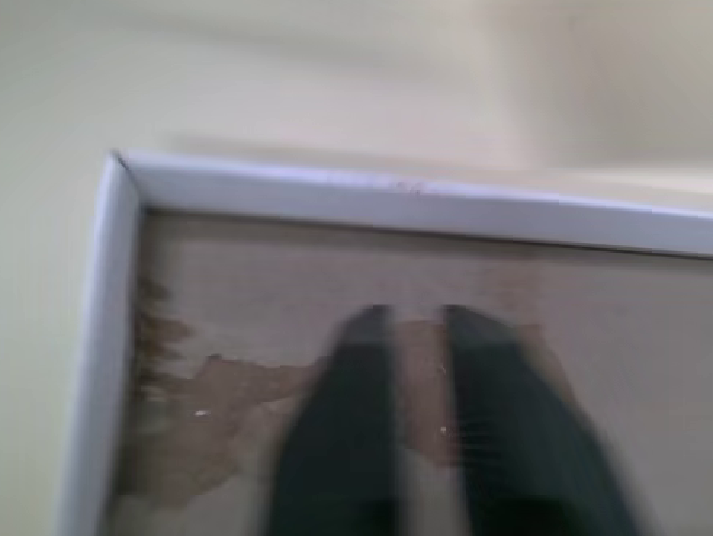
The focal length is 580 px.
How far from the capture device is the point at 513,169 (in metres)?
0.16

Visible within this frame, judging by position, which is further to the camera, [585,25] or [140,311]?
[585,25]

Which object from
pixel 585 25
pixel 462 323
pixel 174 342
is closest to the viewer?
pixel 462 323

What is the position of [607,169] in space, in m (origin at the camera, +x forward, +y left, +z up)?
(0.164, -0.073, 0.028)

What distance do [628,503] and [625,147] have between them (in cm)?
13.1

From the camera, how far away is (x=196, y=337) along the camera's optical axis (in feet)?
0.38

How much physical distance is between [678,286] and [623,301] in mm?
19

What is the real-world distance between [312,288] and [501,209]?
49mm

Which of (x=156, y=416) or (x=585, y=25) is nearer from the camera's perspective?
(x=156, y=416)

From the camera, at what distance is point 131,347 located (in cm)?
11.2

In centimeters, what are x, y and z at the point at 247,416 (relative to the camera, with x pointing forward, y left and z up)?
(11.1, 2.1, -2.9)

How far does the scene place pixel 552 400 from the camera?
0.07 meters

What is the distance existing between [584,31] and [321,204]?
0.391ft

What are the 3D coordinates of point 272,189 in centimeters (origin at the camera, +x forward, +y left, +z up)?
(12.4, 1.8, 1.7)

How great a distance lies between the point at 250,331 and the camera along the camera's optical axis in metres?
0.12

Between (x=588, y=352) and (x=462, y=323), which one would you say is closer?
(x=462, y=323)

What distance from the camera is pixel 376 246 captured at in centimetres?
13.0

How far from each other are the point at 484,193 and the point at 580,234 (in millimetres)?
26

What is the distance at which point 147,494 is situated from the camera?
103 millimetres

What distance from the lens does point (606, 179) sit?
16.3cm

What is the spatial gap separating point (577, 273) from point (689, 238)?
3.3cm

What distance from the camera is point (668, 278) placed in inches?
5.76

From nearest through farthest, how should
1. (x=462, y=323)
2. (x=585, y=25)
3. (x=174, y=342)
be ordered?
(x=462, y=323), (x=174, y=342), (x=585, y=25)
